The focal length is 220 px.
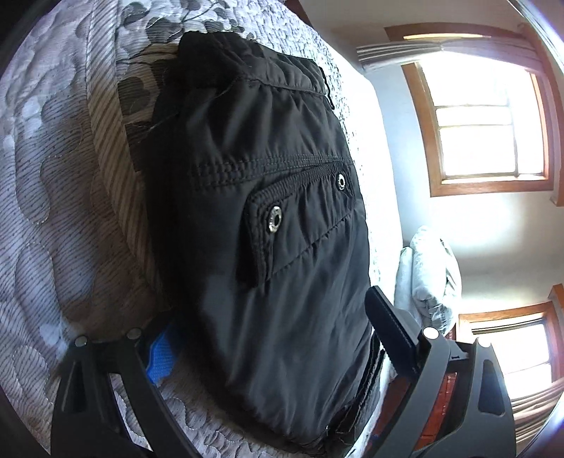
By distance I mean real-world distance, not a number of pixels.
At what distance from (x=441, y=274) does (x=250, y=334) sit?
1469 mm

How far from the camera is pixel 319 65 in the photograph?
336 millimetres

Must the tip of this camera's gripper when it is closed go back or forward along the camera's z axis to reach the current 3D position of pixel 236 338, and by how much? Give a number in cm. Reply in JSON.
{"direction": "back", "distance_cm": 4.2}

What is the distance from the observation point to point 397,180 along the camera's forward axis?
184.3 centimetres

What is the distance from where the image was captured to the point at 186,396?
0.091 meters

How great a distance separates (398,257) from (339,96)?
1.212 m

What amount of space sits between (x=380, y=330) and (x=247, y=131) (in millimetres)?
109

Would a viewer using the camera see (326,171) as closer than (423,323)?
Yes

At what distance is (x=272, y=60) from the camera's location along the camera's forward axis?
10.2 centimetres

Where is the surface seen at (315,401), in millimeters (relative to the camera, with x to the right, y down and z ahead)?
(29, 152, 148)

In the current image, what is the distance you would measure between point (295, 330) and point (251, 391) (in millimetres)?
48

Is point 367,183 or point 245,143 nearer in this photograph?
point 245,143

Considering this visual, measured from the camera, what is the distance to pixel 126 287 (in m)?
0.078

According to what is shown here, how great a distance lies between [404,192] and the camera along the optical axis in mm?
1864

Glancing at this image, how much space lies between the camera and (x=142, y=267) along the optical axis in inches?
3.40

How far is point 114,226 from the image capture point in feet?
0.244

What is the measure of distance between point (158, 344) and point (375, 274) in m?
0.729

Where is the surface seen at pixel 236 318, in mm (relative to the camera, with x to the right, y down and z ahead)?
(-21, 39, 89)

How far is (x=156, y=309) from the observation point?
90 millimetres

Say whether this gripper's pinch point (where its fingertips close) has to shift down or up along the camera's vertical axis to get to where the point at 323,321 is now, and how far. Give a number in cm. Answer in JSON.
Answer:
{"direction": "down", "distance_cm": 3.1}

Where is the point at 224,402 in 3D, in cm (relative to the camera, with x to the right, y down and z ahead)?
(-4.1, 12.0, 11.2)

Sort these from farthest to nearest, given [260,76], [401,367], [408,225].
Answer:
1. [408,225]
2. [260,76]
3. [401,367]

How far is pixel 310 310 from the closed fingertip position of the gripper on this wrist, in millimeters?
24

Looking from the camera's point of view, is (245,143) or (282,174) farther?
(282,174)

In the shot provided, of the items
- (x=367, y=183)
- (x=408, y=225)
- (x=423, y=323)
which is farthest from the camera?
(x=408, y=225)

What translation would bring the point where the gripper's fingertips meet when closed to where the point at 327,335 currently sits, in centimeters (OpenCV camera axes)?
(3.5, 4.7, 2.5)
